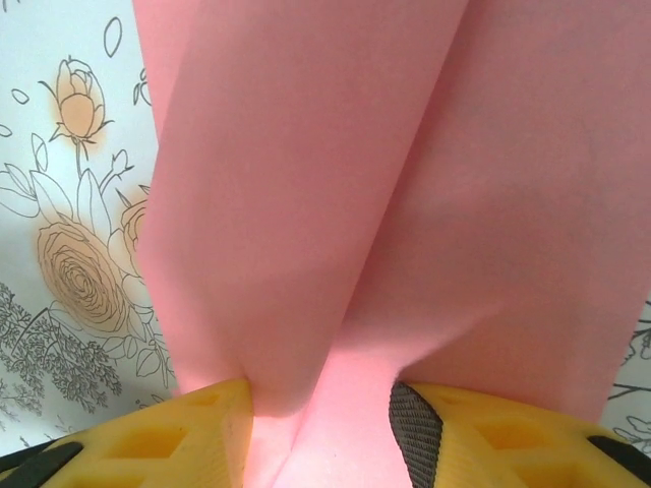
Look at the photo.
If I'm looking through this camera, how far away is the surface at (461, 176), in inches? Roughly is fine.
About 3 in.
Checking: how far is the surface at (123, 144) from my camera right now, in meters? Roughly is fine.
About 0.10 m.
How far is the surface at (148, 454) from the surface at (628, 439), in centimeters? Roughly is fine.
About 9 cm.
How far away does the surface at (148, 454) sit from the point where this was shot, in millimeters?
About 69 mm.
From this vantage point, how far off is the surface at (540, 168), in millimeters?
About 62 mm.
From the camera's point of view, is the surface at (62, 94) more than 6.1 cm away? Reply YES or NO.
YES.
